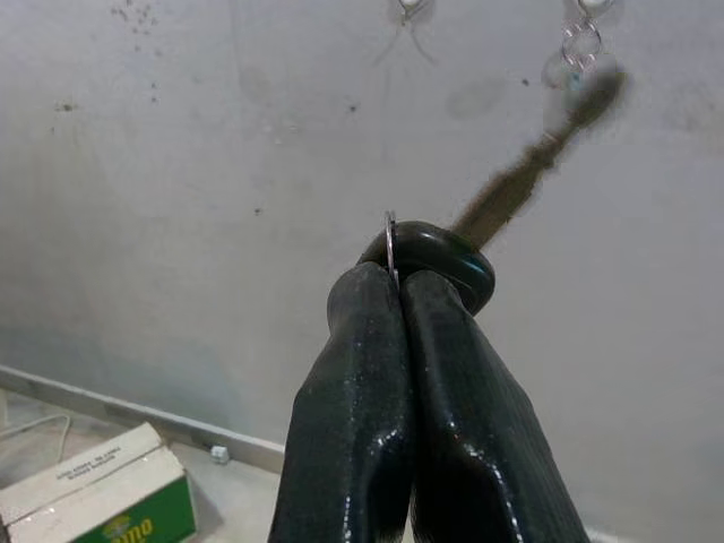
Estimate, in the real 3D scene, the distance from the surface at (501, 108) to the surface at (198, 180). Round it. 56 cm
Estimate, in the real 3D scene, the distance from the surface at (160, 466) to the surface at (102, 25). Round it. 85 cm
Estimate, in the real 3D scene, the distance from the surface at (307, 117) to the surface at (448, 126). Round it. 24 cm
